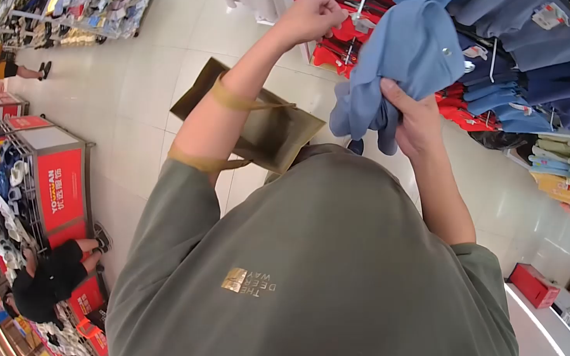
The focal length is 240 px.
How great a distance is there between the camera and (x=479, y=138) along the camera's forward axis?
115.4 centimetres

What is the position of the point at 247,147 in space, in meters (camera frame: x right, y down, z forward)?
(-0.111, -0.092, 0.703)

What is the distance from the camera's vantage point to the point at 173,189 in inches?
9.76

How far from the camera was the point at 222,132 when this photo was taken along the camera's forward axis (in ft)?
1.030

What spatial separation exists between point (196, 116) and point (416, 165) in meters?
0.307

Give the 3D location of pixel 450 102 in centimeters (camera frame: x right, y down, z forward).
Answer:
(75.7, -33.8, 85.8)

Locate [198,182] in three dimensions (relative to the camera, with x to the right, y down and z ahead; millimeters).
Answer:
(-104, 6, 272)

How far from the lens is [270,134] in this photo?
0.714m

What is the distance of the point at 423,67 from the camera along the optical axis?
8.86 inches

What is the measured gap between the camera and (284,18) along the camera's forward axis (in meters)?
0.280

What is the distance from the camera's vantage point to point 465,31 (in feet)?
1.333

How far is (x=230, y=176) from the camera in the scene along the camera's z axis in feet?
5.087

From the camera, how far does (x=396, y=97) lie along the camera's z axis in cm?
24.7
